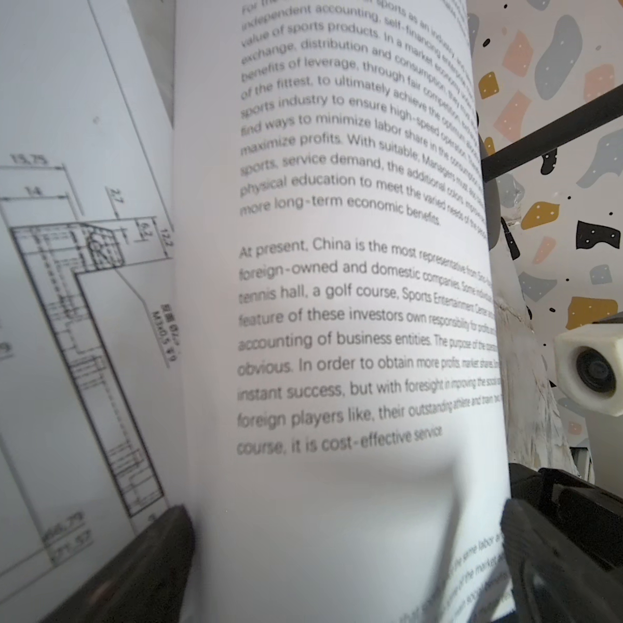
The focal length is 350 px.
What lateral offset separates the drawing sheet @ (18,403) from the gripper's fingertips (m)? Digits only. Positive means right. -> -0.071
